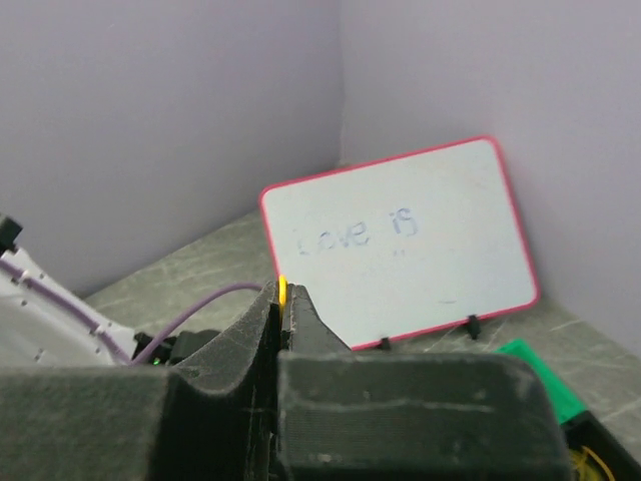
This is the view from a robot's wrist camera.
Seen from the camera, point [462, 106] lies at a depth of 77 cm.
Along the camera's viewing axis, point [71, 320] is 44 cm out.
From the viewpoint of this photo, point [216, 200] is 96 cm away.
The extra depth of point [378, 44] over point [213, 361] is 79 cm.
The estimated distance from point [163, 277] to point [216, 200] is 20 cm.
